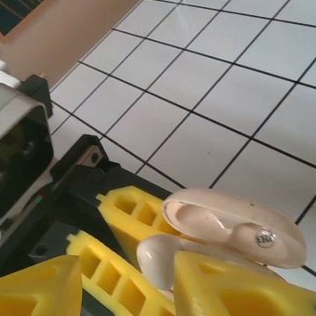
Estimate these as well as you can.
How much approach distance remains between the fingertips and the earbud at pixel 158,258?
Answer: 0.9 in
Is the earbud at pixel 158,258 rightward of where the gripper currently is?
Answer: Yes
